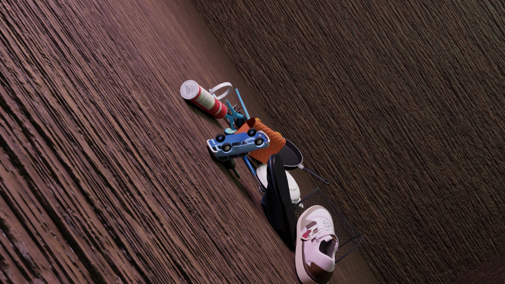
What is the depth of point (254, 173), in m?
1.122
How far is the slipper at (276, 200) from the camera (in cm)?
100.1
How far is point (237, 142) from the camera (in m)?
0.861
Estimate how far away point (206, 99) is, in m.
1.008
